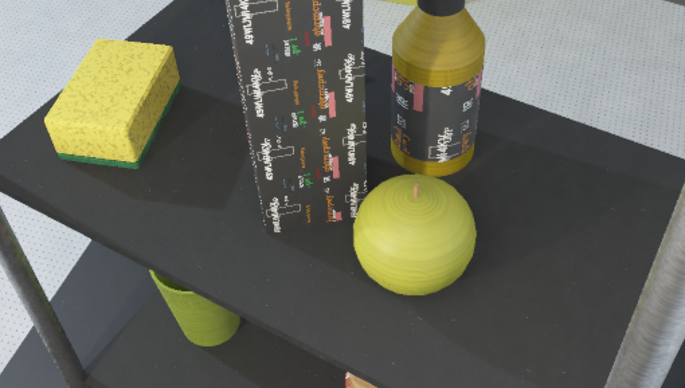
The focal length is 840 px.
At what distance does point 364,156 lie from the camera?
1.734ft

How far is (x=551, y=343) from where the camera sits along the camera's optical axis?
0.498 m

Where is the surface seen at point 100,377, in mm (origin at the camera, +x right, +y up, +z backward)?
(-242, -184, -839)

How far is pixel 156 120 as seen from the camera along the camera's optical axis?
0.629 m

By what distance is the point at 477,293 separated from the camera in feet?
1.722

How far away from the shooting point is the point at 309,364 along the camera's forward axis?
2.757 feet

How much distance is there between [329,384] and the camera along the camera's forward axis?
0.824m

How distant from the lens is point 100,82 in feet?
2.015

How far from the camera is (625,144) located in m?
0.609

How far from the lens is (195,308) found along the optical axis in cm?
79.1

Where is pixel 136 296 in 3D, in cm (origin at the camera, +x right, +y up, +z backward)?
(-22.5, -11.1, -91.5)
